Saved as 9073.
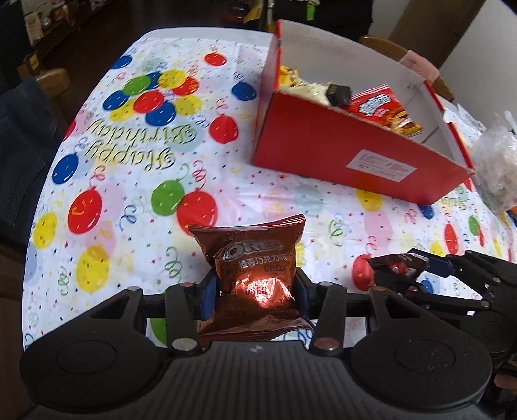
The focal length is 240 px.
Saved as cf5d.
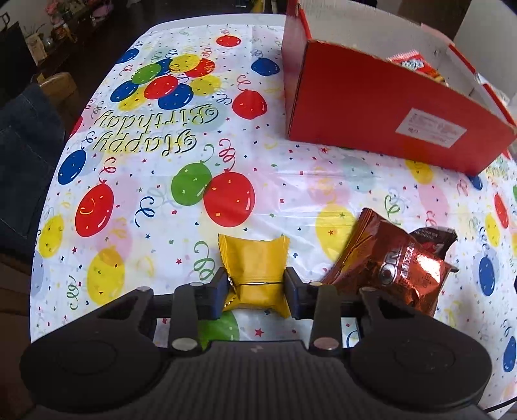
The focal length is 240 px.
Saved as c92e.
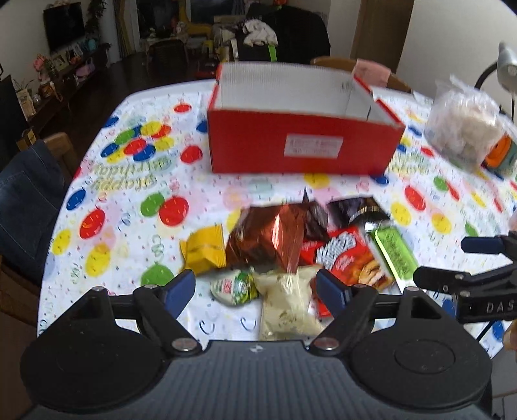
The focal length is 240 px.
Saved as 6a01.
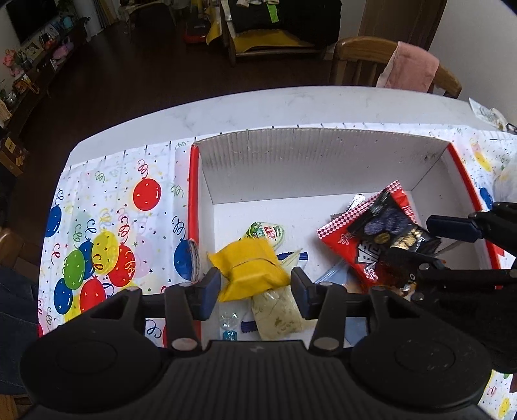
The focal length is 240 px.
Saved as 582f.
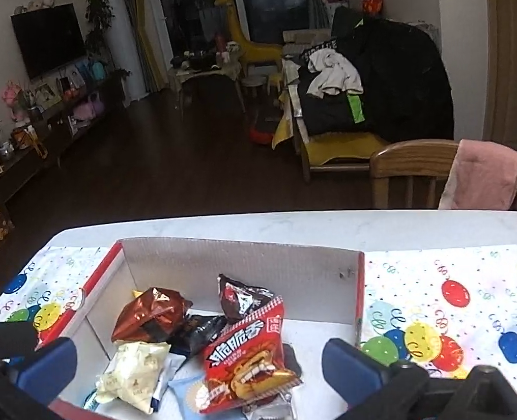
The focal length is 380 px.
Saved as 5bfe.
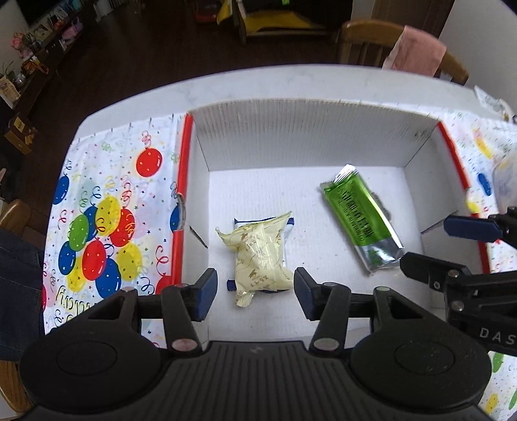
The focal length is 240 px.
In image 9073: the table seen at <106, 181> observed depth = 9.1 inches
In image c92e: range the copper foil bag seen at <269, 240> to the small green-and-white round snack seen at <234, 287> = 2.3 inches
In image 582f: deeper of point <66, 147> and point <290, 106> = Point <66, 147>
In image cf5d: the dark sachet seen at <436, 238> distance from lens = 5.9 inches
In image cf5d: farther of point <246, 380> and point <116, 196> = Point <116, 196>
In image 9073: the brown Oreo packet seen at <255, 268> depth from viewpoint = 5.2 inches
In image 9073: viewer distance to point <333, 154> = 9.3 inches
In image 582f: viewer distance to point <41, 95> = 121.5 inches
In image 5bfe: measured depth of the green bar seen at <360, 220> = 9.7 inches
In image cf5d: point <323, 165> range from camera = 8.5 inches
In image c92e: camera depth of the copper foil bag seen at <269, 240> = 8.7 inches
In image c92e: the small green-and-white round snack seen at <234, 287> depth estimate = 9.2 inches
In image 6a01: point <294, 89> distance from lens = 15.2 inches
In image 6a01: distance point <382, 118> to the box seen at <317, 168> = 9.1 inches
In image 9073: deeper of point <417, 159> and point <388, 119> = Point <388, 119>
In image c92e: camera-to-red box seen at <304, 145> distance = 12.3 inches
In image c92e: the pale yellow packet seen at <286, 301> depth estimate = 7.7 inches
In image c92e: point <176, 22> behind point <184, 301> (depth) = 112.6 inches
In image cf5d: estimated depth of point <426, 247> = 6.0 inches
